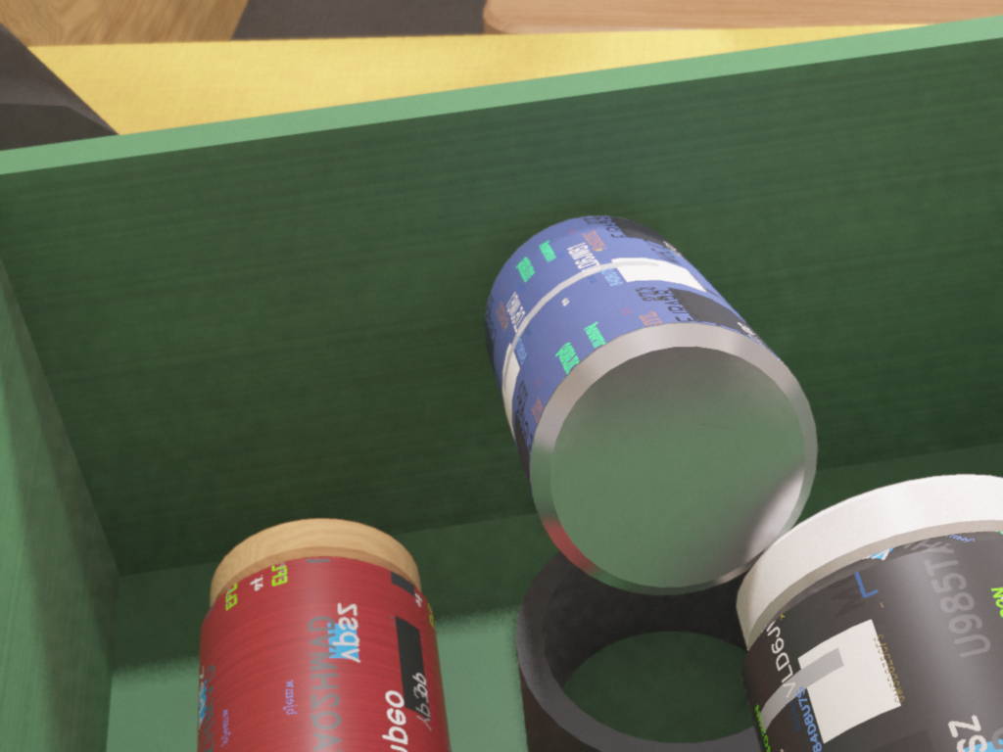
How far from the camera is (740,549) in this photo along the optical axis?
0.336 metres

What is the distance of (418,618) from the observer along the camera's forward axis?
424mm

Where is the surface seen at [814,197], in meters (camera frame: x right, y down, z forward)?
(0.095, -0.055, 0.448)

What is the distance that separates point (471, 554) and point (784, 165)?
172 millimetres

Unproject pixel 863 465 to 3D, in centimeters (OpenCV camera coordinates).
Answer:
(13.0, 3.2, 52.8)

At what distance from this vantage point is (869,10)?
1211 millimetres

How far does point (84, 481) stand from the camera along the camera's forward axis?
1.585 ft

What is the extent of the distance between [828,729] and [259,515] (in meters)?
0.254

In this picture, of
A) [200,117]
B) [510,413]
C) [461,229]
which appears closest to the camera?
[510,413]

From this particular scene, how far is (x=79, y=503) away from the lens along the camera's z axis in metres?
0.472

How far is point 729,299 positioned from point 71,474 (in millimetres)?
217

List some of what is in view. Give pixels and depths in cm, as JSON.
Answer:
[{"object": "jar", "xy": [319, 646], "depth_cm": 39.6}]

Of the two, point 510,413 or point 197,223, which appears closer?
point 510,413

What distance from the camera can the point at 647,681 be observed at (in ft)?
1.523

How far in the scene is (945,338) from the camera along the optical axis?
0.494m

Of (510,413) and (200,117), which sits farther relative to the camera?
(200,117)

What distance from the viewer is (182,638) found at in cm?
49.1

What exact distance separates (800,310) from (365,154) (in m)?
0.154
